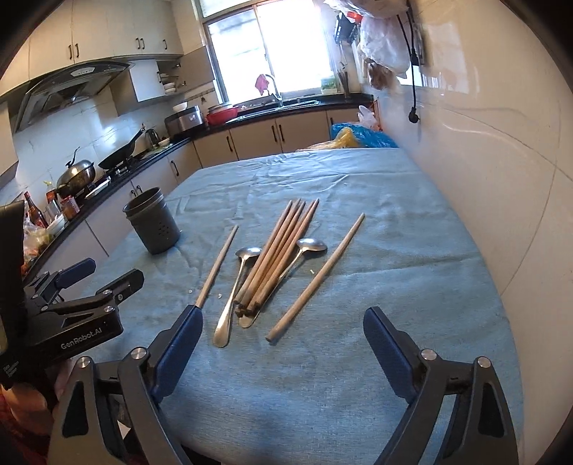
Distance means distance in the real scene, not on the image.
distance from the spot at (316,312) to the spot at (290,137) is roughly fifty-nine inches
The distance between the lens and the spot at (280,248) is twelve inches.
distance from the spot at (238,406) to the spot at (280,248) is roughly eight inches
